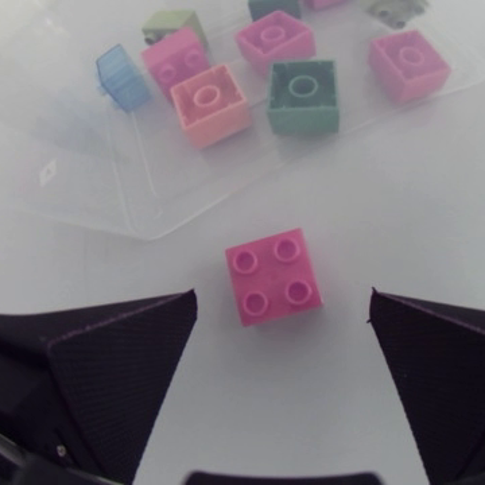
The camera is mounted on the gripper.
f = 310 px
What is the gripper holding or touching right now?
Nothing, the jaws are open
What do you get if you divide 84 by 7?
Dividing 84 by 7 gives 12.
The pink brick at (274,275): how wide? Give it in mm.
Approximately 31 millimetres.
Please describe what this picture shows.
An open black gripper is positioned around a pink toy brick on a pale surface, with a clear plastic container of colourful toy bricks behind it.
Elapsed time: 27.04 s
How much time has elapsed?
The elapsed time is 27.04 seconds.
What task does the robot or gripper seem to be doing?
It seems to be picking up a toy brick, perhaps to put it in the clear container with the others.
